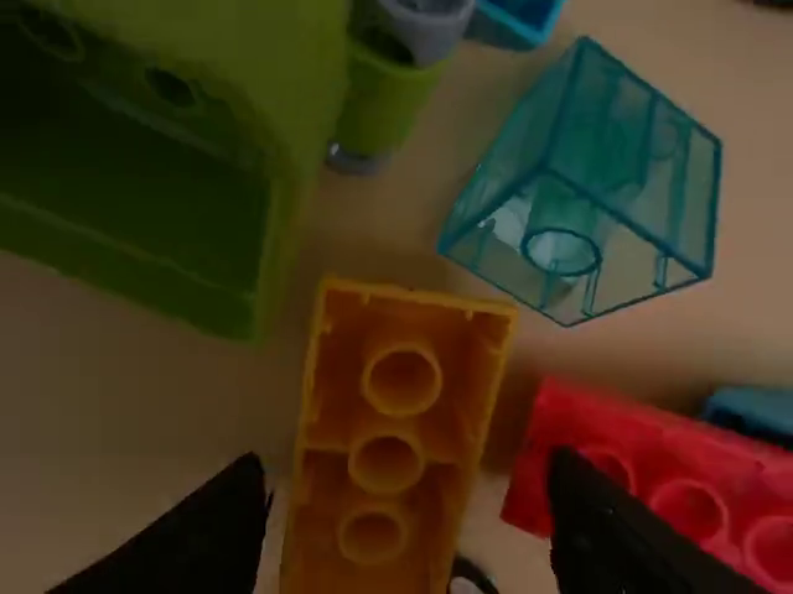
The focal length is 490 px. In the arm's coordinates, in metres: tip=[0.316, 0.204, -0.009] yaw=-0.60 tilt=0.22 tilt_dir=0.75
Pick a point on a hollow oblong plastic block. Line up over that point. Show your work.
Hollow oblong plastic block: at (385, 463)
Going straight down, the gripper lands at: (409, 477)
Gap right in the image ≈ -0.005 m
Gap up in the image ≈ 0.009 m
Image right, in the arm's axes = (cos(yaw), sin(yaw)) = (cos(-0.60), sin(-0.60)) = (0.825, -0.565)
Image up, in the arm's axes = (-sin(yaw), cos(yaw)) = (0.565, 0.825)
Move = gap right × image right + gap up × image up = -0.005 × (0.825, -0.565) + 0.009 × (0.565, 0.825) = (0.001, 0.010) m
Target = tip + move = (0.316, 0.204) + (0.001, 0.010) = (0.317, 0.214) m
Length of the move = √(0.001² + 0.010²) = 0.010 m
Already lined up (within 0.02 m)? 0.010 < 0.02, so yes
